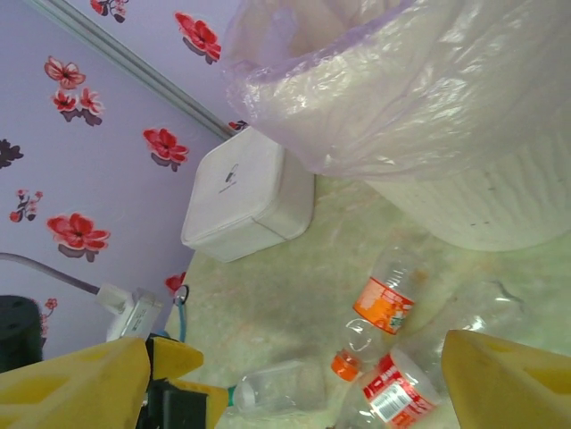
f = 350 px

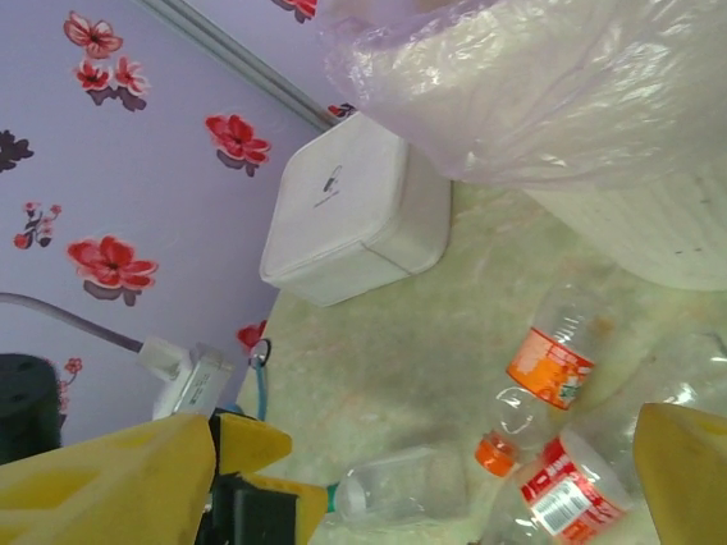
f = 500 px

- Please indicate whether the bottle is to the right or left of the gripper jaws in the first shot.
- Right
